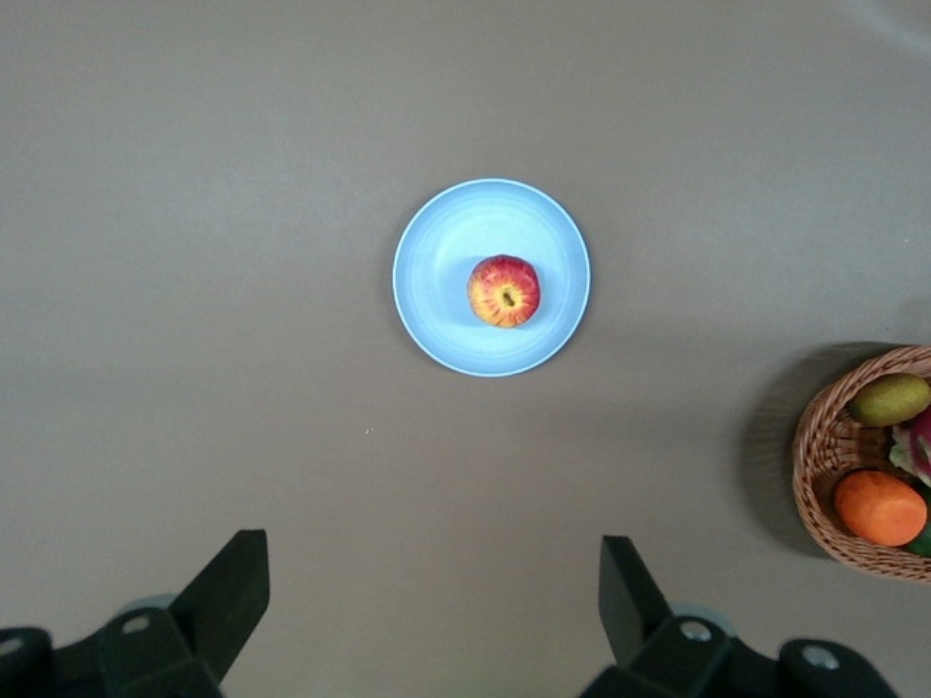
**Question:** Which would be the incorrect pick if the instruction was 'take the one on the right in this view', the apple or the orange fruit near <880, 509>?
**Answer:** The apple.

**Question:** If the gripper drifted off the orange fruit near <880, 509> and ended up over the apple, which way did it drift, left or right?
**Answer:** Left.

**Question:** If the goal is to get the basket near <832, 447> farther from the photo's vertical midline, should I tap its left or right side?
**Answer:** Left.

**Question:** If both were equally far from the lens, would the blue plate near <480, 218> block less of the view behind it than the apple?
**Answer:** No.

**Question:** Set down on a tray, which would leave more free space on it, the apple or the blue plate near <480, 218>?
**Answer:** The apple.

